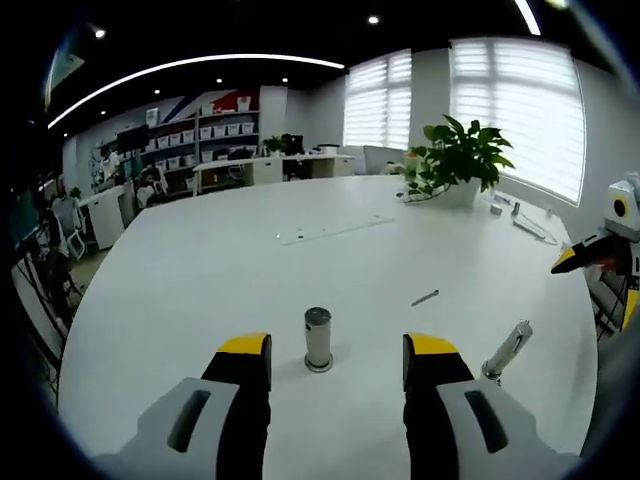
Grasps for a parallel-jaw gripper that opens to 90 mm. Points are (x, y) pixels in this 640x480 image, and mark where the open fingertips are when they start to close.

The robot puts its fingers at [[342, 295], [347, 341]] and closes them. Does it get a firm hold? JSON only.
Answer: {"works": false, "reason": "slips"}

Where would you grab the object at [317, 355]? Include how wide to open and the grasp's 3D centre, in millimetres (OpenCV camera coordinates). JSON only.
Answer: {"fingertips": [[291, 322], [348, 358]], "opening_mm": 59, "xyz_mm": [-13, 77, 158]}

